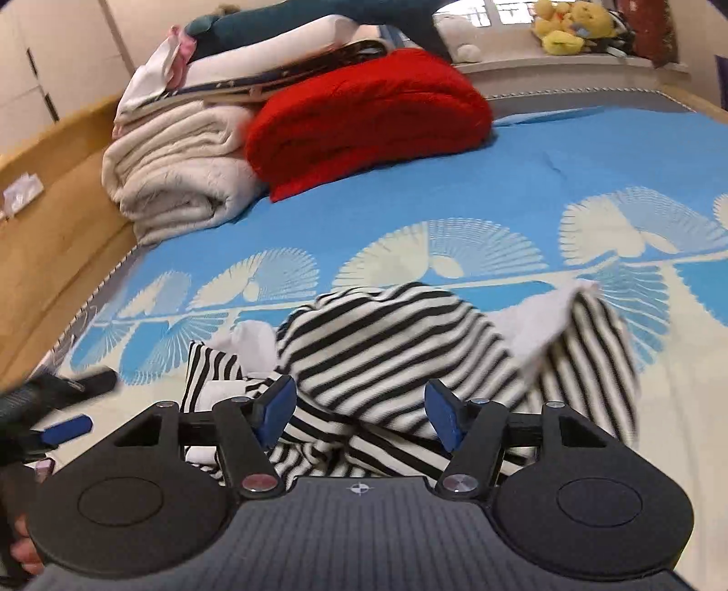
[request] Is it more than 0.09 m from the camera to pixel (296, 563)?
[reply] No.
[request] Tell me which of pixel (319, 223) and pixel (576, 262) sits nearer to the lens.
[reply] pixel (576, 262)
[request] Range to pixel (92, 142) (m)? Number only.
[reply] 0.852
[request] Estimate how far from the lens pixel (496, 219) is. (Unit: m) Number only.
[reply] 0.454
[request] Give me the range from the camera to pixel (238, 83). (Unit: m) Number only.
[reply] 0.702
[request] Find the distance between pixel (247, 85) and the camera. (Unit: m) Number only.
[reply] 0.708
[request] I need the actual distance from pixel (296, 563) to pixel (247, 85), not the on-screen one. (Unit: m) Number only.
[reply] 0.940
